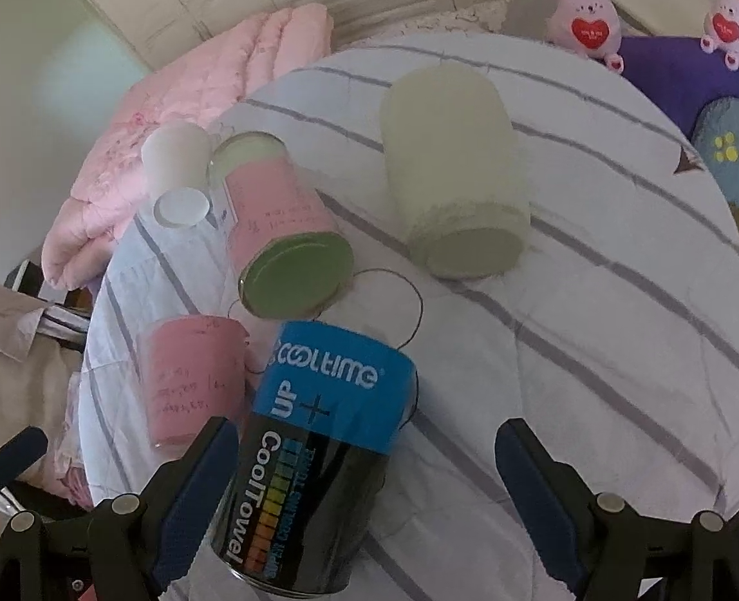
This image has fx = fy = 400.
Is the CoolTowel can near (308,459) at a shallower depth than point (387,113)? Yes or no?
Yes.
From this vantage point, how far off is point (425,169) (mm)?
179mm.
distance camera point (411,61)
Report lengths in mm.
334mm.
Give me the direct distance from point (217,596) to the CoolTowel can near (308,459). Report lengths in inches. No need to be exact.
5in.
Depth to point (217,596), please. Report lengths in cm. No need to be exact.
17cm.
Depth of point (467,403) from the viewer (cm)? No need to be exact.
18cm.
